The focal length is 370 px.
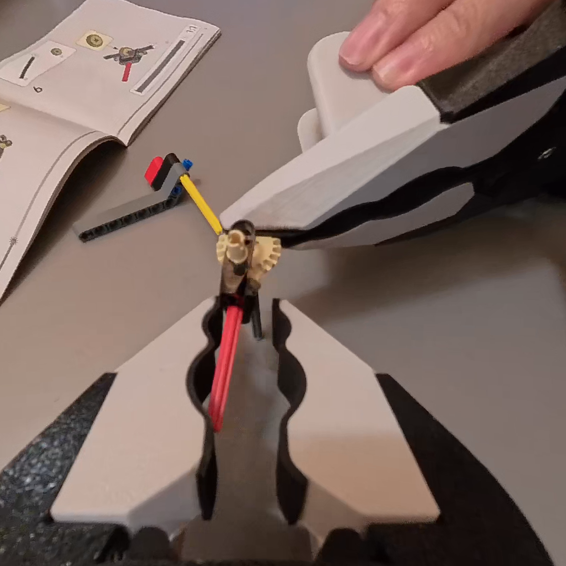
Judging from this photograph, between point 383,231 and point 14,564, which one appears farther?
point 383,231

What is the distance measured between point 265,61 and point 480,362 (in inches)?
9.86

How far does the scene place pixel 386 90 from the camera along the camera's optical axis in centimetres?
12.8

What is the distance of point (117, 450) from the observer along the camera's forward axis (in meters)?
0.067

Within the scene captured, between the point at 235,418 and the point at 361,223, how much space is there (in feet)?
0.306

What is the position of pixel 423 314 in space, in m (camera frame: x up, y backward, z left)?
(-0.019, -0.196, -0.071)

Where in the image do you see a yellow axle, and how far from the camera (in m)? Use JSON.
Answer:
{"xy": [202, 204], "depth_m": 0.193}

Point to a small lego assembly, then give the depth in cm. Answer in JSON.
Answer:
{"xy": [240, 254], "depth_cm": 11.1}

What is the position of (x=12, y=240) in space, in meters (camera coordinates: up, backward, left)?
(0.019, -0.172, 0.131)

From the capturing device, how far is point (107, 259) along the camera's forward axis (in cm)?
18.6

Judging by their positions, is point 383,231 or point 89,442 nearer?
point 89,442

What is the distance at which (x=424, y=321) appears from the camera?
0.194 m

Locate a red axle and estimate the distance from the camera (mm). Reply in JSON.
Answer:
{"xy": [226, 368], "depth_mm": 114}

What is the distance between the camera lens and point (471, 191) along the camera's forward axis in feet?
0.513

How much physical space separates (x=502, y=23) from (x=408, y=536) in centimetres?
13.5

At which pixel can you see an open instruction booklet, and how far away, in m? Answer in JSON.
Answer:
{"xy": [0, 149], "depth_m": 0.187}

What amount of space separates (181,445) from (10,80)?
0.276m

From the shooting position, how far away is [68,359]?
0.507 feet

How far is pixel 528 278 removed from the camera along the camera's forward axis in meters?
0.219

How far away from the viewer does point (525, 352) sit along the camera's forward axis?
0.193 metres

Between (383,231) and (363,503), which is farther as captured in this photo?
(383,231)
